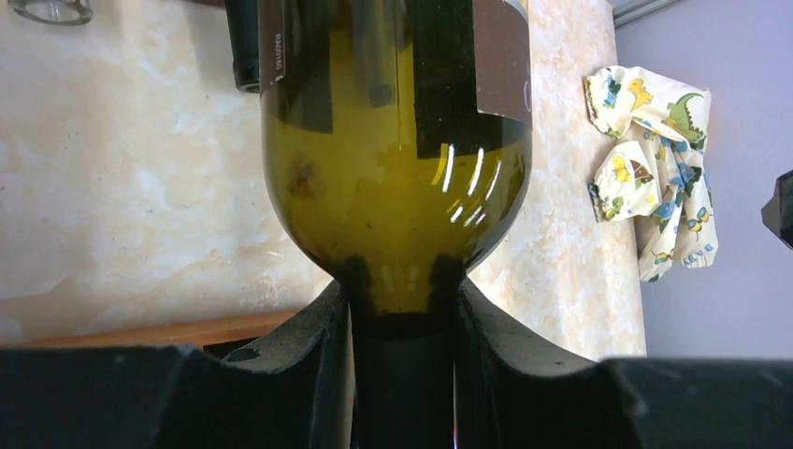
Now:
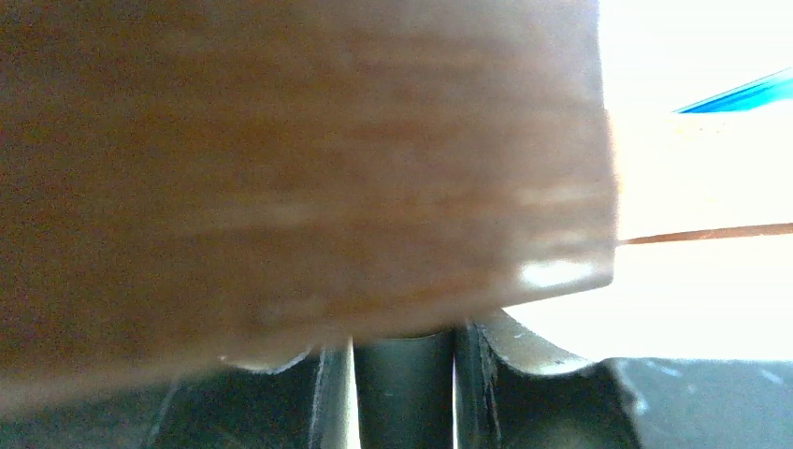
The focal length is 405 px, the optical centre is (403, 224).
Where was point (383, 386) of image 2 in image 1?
moved
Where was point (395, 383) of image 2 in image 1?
moved
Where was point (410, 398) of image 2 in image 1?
moved
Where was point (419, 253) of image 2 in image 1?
out of view
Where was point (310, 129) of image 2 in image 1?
out of view
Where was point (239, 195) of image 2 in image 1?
out of view
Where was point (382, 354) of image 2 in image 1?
moved
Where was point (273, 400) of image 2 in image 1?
on the gripper
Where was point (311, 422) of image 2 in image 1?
on the gripper
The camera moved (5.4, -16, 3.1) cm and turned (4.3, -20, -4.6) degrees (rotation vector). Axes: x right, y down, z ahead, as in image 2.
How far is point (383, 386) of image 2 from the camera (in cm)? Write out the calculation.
Same point in image 1: it moved, so can't triangulate
Estimated depth ≈ 11.6 cm
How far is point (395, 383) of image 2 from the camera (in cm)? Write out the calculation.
Same point in image 1: it moved, so can't triangulate
Estimated depth ≈ 11.6 cm
